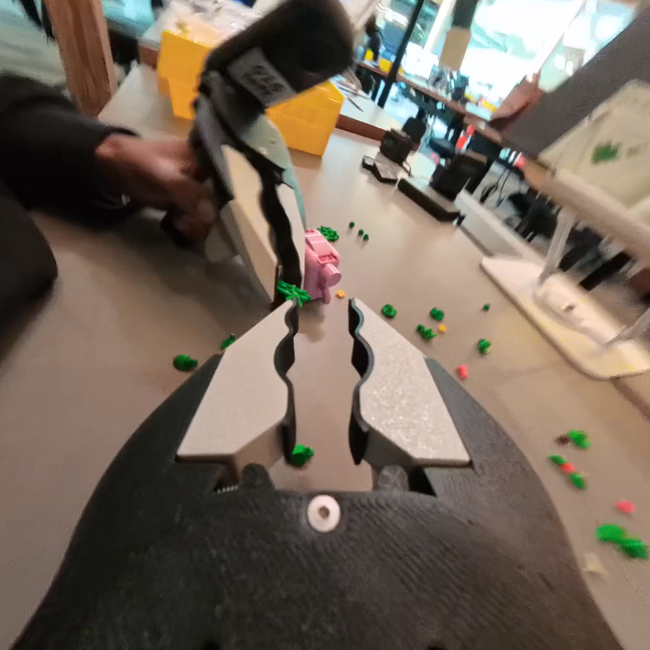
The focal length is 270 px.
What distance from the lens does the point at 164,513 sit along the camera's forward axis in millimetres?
53

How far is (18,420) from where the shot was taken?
139 millimetres

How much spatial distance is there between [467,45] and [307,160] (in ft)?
8.518

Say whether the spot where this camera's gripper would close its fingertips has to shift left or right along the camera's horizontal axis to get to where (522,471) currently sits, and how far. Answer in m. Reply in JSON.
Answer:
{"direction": "right", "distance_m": 0.044}

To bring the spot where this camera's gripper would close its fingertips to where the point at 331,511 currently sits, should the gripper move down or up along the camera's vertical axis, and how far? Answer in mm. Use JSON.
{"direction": "down", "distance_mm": 50}

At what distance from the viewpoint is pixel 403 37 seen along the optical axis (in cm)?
126.5

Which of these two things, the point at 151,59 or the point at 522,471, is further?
the point at 151,59

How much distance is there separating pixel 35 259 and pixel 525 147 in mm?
551

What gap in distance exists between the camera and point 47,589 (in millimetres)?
107

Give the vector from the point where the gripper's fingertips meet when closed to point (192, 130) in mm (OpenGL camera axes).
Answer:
(-80, 103, -12)

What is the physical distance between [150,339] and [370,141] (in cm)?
81.8

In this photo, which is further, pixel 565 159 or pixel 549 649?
pixel 565 159

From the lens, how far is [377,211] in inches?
17.84

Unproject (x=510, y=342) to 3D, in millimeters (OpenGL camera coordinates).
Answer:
(215, -21, -315)

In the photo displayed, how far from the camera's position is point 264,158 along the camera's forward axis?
0.658 feet

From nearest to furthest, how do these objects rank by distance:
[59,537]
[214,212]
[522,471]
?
[522,471], [59,537], [214,212]

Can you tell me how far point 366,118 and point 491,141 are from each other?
1644 mm

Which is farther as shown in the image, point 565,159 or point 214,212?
point 565,159

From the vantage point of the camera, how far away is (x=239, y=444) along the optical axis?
0.214 feet

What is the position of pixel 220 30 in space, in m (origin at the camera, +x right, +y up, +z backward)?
(-0.186, 0.523, -0.484)

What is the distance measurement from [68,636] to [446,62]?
319.1 cm

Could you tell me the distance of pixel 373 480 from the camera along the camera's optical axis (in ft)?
0.558

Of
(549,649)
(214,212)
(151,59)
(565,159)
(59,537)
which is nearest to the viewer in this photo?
(549,649)

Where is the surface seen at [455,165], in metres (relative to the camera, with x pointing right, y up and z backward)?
(0.282, 0.345, -0.589)

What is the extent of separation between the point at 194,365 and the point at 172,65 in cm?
47.8

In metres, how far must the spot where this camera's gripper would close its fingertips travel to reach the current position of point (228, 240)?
0.083

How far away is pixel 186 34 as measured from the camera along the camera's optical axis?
1.525 feet
